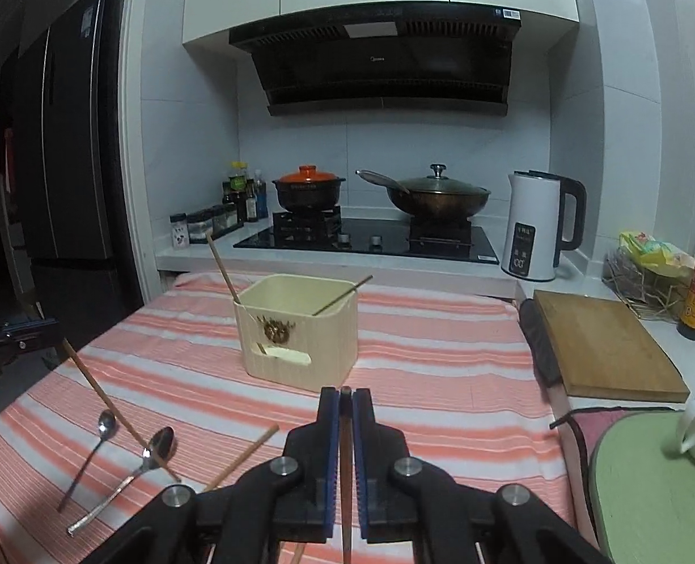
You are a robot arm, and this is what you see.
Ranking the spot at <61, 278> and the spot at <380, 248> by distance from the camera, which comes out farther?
spot at <61, 278>
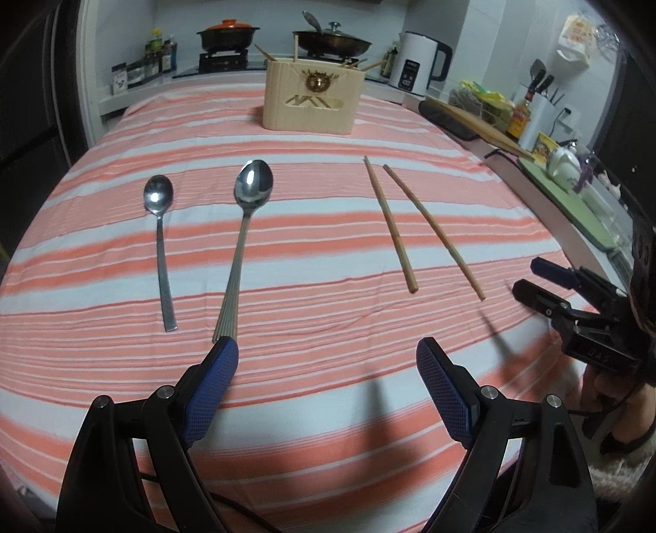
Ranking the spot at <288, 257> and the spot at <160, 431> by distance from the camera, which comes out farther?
spot at <288, 257>
